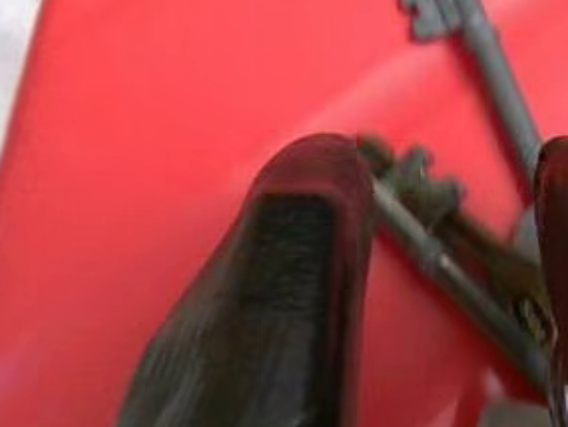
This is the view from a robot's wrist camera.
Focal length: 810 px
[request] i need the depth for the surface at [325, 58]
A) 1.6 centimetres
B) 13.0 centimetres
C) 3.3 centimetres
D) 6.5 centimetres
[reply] B) 13.0 centimetres
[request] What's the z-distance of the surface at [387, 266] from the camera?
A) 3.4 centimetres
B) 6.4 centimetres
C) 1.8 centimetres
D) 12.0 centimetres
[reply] D) 12.0 centimetres
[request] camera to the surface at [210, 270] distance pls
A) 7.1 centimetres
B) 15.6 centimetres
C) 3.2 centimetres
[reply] A) 7.1 centimetres
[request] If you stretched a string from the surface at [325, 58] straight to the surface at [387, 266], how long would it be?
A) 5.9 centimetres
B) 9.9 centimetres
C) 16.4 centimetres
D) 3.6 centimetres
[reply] D) 3.6 centimetres
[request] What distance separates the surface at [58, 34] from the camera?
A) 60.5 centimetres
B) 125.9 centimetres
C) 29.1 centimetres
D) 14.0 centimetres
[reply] D) 14.0 centimetres
